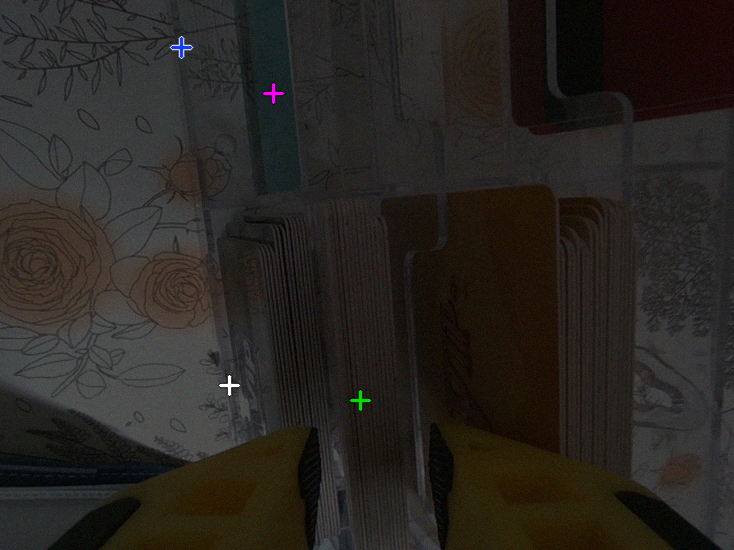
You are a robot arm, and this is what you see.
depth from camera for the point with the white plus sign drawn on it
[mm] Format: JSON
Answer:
{"answer_mm": 160}
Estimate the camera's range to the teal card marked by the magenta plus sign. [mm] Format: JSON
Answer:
{"answer_mm": 149}
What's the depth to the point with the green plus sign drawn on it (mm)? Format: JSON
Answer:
{"answer_mm": 89}
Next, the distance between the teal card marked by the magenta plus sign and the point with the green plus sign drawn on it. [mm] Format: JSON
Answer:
{"answer_mm": 109}
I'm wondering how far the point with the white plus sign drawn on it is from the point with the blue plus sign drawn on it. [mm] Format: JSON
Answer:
{"answer_mm": 114}
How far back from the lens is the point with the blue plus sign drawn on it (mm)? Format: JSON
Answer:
{"answer_mm": 140}
